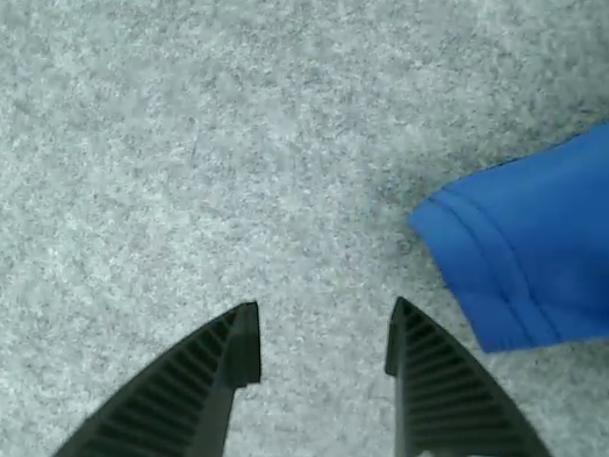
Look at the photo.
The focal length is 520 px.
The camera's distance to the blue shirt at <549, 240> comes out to 16.6 centimeters.
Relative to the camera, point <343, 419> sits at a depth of 20.9 centimeters.
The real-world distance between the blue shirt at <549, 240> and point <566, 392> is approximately 6.6 centimeters.
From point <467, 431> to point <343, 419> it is 13.1 centimeters.
